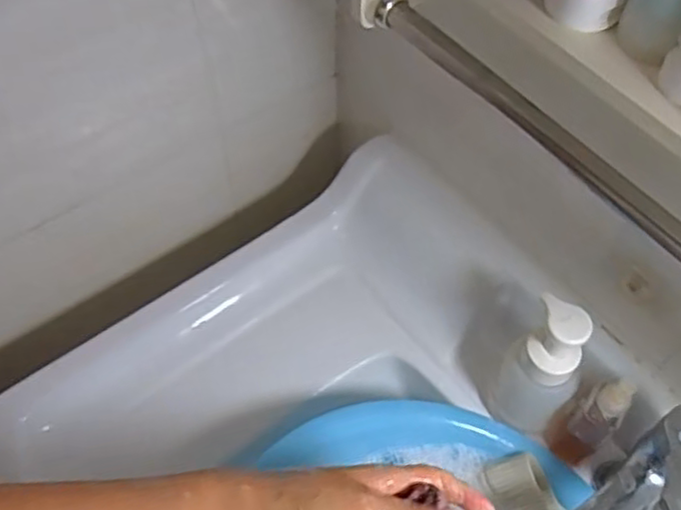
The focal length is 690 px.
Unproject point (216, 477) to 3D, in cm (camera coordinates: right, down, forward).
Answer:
(-7.0, 12.7, 39.8)

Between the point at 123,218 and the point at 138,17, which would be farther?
the point at 123,218

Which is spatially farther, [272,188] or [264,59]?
[272,188]

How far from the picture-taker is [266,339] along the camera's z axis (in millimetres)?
685

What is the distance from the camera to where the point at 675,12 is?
310 mm

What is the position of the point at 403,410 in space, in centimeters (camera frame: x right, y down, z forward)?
(5.5, 13.6, 59.9)

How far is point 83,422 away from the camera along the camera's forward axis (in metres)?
0.622

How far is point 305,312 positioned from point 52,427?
0.248 metres

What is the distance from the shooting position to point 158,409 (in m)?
0.644

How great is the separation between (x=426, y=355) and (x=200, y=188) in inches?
11.93

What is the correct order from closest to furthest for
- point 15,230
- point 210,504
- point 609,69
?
point 609,69
point 210,504
point 15,230

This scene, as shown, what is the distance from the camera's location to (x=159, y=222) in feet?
2.467

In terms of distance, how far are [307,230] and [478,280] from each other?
18.6 centimetres

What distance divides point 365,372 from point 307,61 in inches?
12.73

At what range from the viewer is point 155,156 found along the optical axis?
0.686 metres

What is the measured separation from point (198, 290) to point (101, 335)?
97mm

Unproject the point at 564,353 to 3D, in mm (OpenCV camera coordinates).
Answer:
(179, 79, 541)

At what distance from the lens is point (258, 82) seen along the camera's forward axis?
2.281ft

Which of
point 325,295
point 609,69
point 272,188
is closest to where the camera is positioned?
point 609,69

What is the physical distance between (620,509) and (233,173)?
50.9 centimetres

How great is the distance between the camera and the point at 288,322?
2.274 feet

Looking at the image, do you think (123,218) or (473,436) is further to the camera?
(123,218)

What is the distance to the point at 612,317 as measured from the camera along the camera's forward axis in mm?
596
